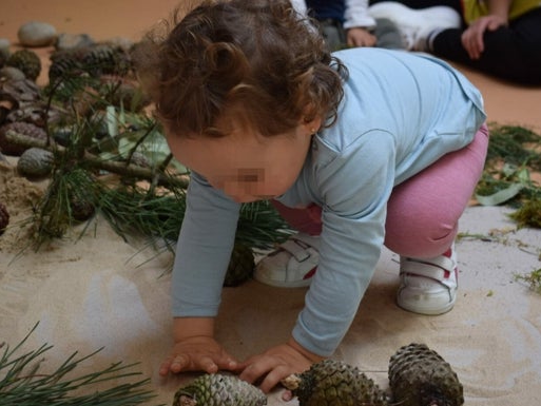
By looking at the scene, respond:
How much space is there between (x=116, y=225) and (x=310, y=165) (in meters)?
0.60

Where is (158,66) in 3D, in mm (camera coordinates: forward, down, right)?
(1035, -177, -145)

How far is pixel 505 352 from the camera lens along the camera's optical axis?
4.14 ft

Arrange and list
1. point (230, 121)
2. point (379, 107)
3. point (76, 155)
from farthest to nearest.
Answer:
point (76, 155) → point (379, 107) → point (230, 121)

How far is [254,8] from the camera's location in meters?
1.04

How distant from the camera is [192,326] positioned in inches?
49.4

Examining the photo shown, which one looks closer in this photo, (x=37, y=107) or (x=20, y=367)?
(x=20, y=367)

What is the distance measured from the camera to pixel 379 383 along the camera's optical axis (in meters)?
1.19

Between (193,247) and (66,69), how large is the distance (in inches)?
53.3

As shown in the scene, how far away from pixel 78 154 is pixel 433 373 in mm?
933

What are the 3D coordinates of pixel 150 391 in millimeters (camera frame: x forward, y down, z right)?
(1133, 268, -171)

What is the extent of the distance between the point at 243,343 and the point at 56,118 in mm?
1023

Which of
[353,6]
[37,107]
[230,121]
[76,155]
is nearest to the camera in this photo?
[230,121]

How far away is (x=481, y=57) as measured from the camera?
2.72 metres

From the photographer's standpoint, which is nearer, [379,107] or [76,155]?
[379,107]

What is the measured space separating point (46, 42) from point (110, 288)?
1.79m

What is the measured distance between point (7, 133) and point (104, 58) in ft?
2.45

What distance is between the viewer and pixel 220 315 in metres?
1.37

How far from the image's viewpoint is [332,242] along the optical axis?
114cm

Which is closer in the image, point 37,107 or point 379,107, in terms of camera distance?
point 379,107

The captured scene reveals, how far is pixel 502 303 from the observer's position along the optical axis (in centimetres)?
139

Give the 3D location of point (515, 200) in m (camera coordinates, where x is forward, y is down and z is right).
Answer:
(1.78, 0.00, 0.55)

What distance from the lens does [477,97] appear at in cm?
139
